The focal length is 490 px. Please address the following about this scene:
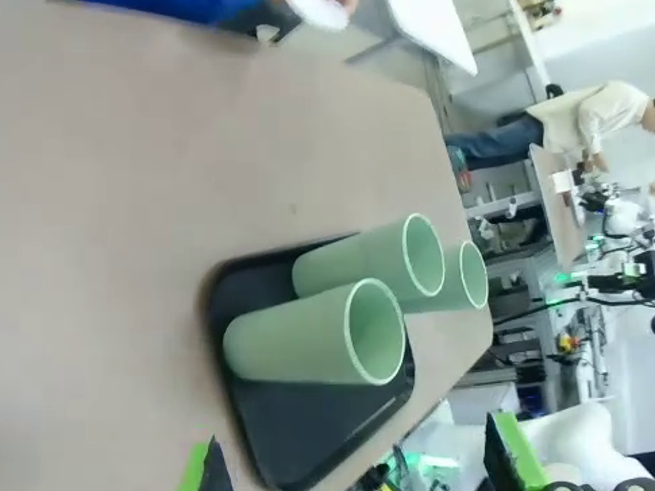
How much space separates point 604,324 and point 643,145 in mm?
2449

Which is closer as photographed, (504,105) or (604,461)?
(604,461)

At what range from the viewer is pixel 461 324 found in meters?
0.916

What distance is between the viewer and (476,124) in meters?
4.339

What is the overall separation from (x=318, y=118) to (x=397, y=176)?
21.2cm

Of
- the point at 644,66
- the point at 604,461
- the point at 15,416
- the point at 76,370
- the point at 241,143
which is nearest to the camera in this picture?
the point at 15,416

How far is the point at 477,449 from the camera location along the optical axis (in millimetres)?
896

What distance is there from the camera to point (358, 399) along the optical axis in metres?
0.607

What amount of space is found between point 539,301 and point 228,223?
7.319 ft

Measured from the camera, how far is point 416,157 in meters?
0.911

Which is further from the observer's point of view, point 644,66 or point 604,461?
point 644,66

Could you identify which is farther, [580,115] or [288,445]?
[580,115]

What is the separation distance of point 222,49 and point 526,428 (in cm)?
86.9

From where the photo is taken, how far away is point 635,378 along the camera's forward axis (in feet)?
6.943

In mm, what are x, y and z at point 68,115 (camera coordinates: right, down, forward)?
(-228, -114, 379)

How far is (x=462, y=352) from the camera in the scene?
0.895 metres

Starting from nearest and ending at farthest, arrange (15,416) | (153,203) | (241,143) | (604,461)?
(15,416), (153,203), (241,143), (604,461)

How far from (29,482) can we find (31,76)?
0.326 meters

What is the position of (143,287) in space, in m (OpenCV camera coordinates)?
(-0.162, 0.037, 0.410)

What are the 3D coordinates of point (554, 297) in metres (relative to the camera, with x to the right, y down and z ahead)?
(1.194, 0.274, 2.388)

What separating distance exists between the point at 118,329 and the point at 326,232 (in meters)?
0.319

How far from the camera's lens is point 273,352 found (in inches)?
16.40

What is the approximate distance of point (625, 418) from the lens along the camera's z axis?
206.9 cm
